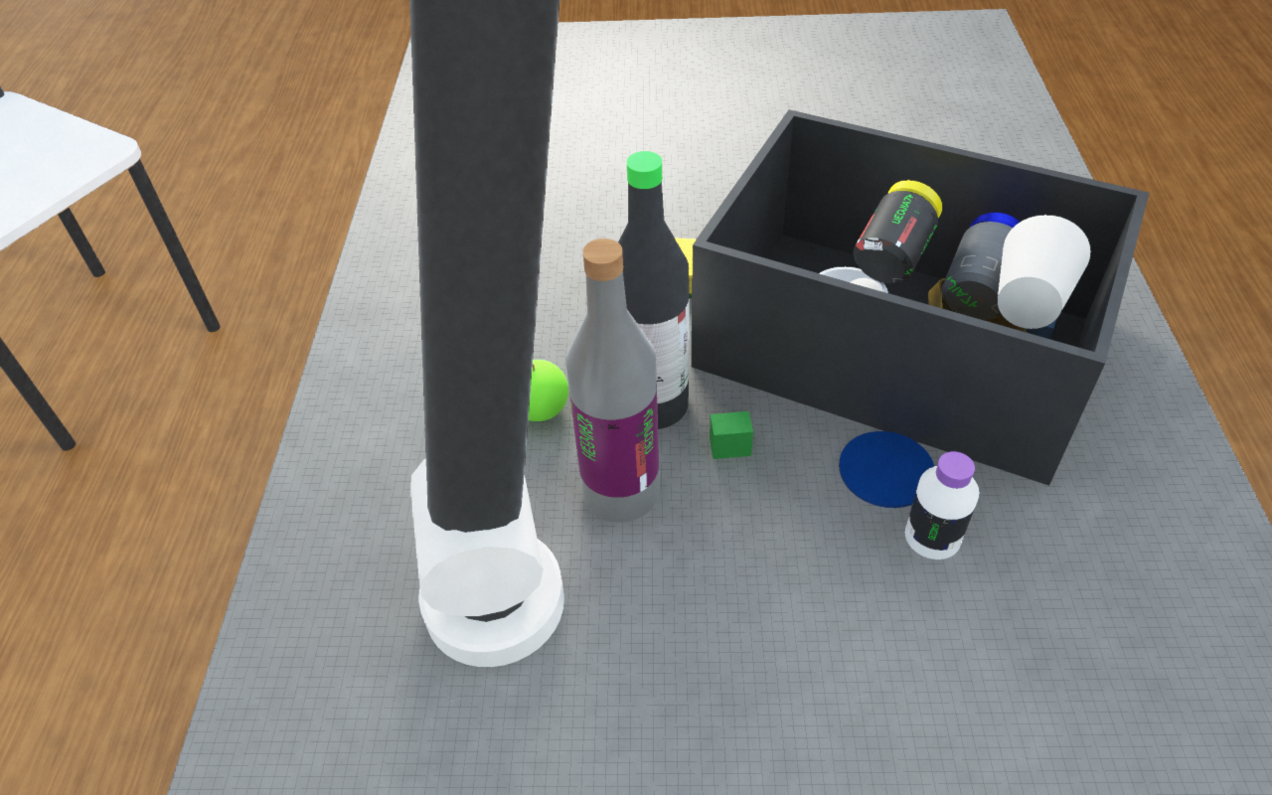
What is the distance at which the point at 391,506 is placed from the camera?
3.159ft

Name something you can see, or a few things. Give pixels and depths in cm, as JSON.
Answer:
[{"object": "bottle", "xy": [613, 396], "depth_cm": 80.7}, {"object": "jar", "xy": [978, 267], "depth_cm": 97.2}]

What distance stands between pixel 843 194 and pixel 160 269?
1.776m

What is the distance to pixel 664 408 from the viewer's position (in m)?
0.996

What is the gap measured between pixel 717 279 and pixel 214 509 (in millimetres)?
1256

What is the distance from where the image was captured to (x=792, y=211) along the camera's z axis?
118.4 cm

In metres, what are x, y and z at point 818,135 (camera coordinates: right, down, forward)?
(0.203, -0.291, 1.095)

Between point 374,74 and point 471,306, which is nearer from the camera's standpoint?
point 471,306

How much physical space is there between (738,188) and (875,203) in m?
0.204

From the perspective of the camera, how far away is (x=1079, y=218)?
102.0cm

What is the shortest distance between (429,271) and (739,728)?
1.501 feet

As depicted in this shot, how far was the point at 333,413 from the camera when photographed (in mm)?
1047

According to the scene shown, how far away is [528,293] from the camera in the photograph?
0.597 meters

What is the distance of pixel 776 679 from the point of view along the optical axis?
82.8cm

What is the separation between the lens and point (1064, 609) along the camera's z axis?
86.2cm

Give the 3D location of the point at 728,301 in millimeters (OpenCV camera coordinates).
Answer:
(92, -95, 979)

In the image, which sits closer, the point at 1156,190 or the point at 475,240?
the point at 475,240
